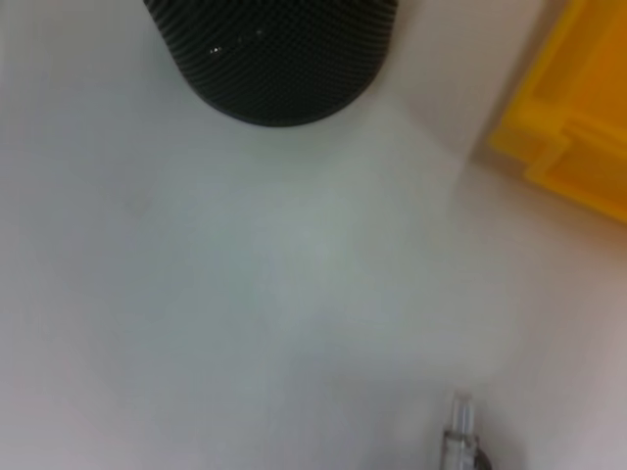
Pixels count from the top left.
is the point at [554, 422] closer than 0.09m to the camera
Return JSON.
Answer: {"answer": false}
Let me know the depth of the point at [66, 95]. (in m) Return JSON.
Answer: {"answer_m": 0.207}
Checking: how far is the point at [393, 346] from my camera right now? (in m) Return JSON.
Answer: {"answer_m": 0.192}
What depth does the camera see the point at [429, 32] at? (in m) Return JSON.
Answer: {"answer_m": 0.211}
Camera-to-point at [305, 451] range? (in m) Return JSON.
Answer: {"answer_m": 0.187}
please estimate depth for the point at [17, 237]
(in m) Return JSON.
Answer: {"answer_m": 0.199}
